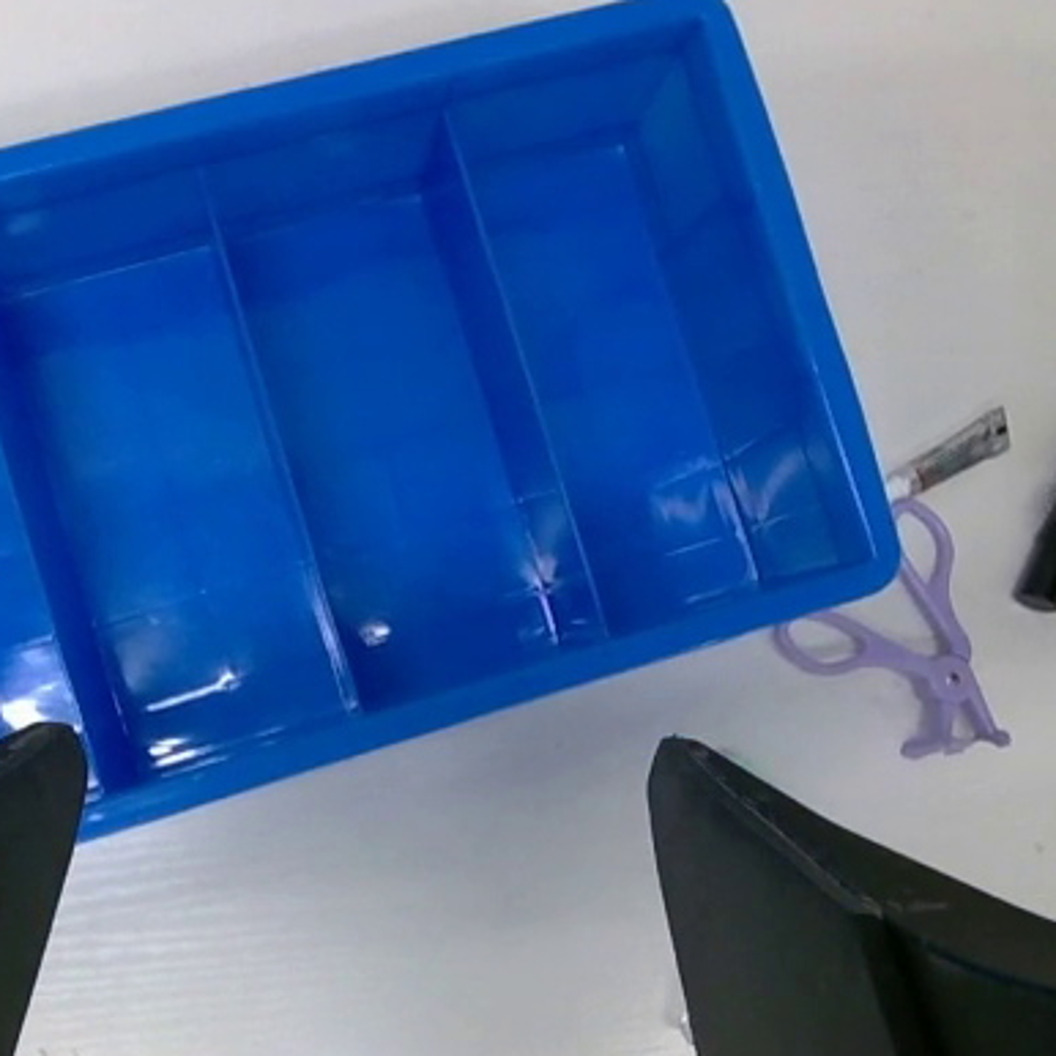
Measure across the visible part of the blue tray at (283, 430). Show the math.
Physical size ≈ 19.6 cm
Opposite edges: (168, 112), (330, 759)
Size in pixels = √((330 - 168)² + (759 - 112)²) = 667 px
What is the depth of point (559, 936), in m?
0.397
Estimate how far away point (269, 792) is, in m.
0.389
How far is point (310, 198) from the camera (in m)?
0.377
